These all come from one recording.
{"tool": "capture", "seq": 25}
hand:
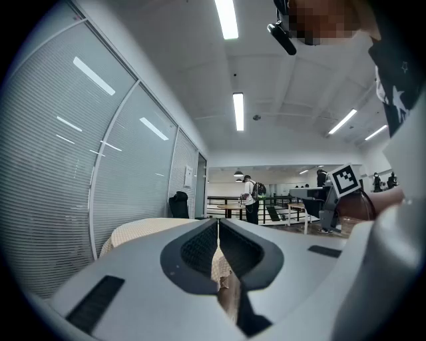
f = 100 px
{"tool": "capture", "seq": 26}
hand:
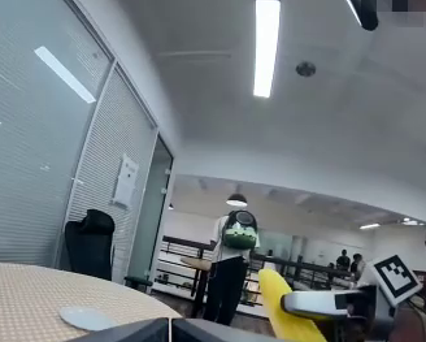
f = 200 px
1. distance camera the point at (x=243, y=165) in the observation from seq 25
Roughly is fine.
Approximately 3.5 metres.
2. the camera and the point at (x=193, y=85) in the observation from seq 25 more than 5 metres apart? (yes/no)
No.
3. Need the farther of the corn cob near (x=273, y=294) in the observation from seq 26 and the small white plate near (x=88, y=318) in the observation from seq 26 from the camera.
The small white plate.
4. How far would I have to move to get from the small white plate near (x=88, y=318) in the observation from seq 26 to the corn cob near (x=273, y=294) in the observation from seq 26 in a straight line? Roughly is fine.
Approximately 0.5 metres.
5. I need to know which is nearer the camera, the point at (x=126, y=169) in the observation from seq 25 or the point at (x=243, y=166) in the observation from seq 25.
The point at (x=126, y=169) in the observation from seq 25.
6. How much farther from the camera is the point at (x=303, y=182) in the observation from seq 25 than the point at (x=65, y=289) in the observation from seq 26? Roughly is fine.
3.5 metres.
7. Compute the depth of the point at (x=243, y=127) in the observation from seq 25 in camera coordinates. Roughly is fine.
Approximately 2.5 metres.
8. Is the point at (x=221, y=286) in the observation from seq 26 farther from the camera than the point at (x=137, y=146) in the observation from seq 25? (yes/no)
Yes.
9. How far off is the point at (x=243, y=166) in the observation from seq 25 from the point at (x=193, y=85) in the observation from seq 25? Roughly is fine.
Approximately 2.9 metres.
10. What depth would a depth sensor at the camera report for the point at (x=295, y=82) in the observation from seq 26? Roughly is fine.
Approximately 3.0 metres.
